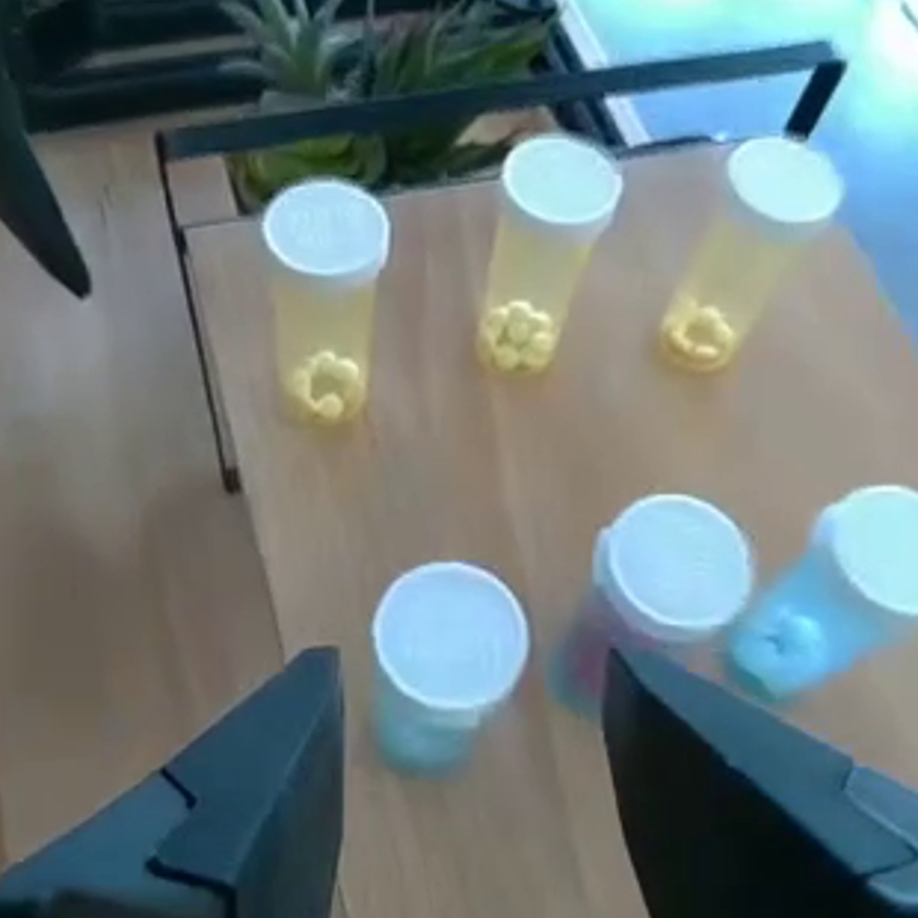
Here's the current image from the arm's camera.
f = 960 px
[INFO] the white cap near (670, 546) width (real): 2.5 cm
